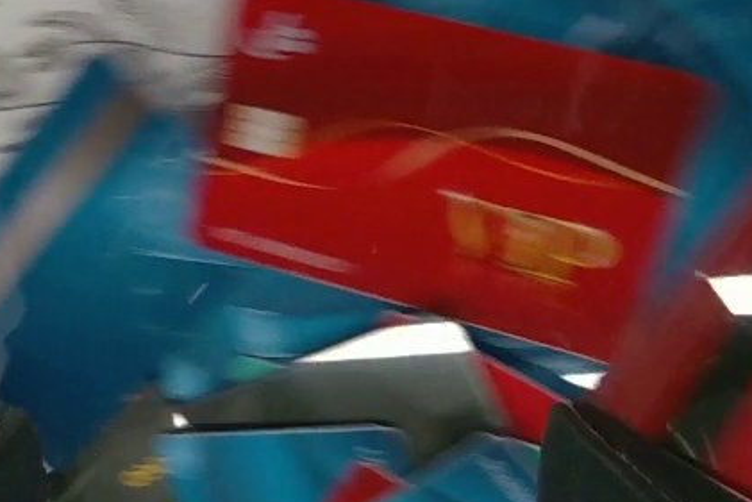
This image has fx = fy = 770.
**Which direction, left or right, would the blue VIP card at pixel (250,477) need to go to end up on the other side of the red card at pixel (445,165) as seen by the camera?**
Right

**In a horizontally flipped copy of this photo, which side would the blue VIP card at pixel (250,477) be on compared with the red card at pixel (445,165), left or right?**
Right

